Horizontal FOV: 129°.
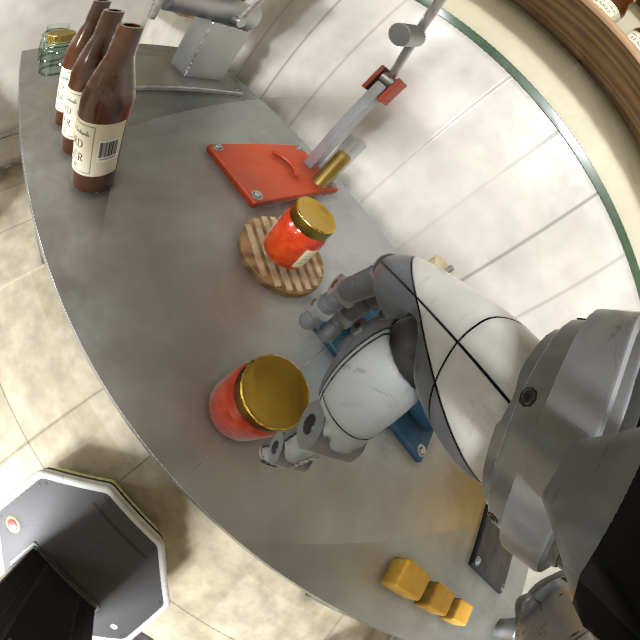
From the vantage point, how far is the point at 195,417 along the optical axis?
0.234m

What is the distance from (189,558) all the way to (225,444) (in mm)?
981

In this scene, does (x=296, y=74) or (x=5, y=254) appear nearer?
(x=296, y=74)

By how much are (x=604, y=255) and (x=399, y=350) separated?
27.00 inches

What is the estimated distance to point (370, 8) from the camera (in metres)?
0.383

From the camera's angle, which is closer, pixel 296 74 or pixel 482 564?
pixel 482 564

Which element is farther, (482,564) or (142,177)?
(482,564)

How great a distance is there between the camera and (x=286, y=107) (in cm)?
63.8

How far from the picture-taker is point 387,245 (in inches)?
24.65

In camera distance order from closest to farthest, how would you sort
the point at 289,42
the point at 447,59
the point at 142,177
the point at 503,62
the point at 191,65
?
the point at 142,177
the point at 503,62
the point at 447,59
the point at 191,65
the point at 289,42

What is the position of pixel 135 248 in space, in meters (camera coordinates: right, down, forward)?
(-0.202, -0.078, 0.260)

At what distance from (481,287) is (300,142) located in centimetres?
56.7

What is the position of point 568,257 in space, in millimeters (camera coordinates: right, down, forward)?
(543, -137, 446)

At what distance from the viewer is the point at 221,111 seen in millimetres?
480

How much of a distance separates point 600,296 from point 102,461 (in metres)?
1.532

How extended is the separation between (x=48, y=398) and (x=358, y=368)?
116.5 cm

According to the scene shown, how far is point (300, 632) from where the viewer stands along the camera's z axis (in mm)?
726

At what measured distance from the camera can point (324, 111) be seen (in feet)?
1.956

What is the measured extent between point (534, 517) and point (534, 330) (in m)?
0.718

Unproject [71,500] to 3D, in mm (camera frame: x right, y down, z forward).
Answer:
(-656, 477, 437)

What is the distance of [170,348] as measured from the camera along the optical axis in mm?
247

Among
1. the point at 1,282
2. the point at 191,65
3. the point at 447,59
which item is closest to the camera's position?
the point at 447,59

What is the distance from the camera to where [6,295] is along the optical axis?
0.639m
